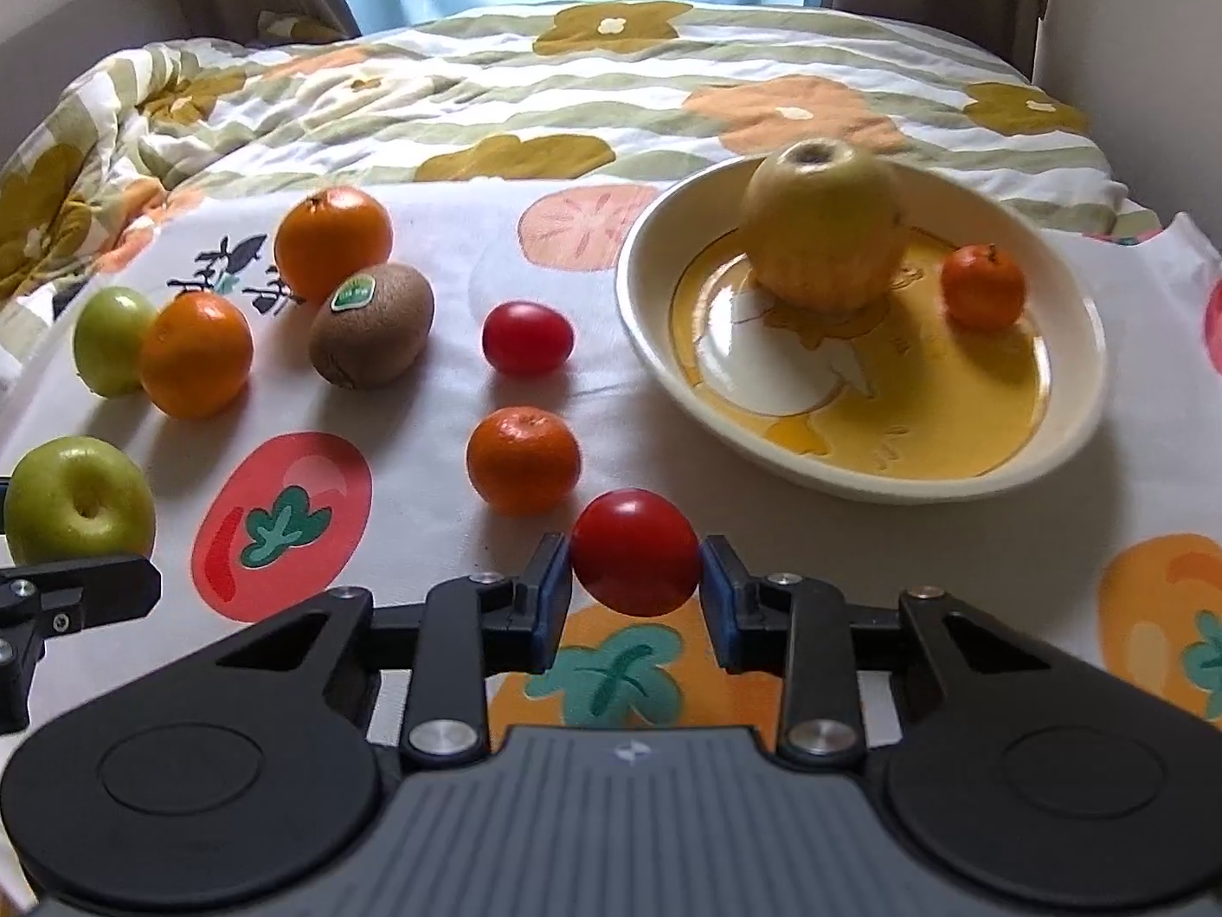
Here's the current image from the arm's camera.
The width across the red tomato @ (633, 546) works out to 29 mm.
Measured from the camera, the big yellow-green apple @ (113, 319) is 241 mm away.
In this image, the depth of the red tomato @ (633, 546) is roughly 132 mm.
